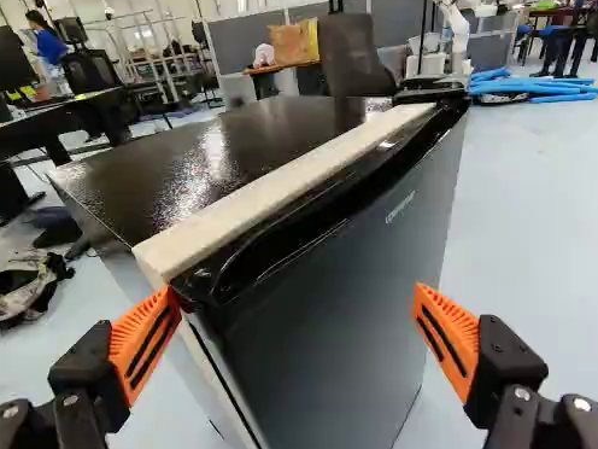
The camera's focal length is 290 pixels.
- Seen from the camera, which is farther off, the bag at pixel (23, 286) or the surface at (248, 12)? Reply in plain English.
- The surface at (248, 12) is further.
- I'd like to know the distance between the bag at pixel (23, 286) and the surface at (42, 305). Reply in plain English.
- roughly 12 cm
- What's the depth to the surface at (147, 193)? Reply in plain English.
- 28 cm.
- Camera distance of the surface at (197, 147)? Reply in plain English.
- Looks like 39 cm.
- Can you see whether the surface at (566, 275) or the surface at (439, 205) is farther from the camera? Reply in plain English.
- The surface at (566, 275) is deeper.
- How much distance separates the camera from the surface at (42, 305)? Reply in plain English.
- Around 136 cm.
